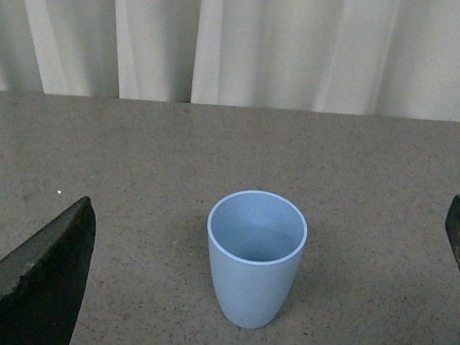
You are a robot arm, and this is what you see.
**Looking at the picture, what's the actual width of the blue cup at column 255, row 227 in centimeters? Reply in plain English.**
The span of the blue cup at column 255, row 227 from edge to edge is 6.7 centimetres.

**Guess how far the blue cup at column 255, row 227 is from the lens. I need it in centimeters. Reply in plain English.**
Along the camera's viewing axis, the blue cup at column 255, row 227 is 38.1 centimetres out.

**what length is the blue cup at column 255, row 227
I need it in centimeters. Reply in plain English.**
The span of the blue cup at column 255, row 227 along its longest direction is 11.2 centimetres.

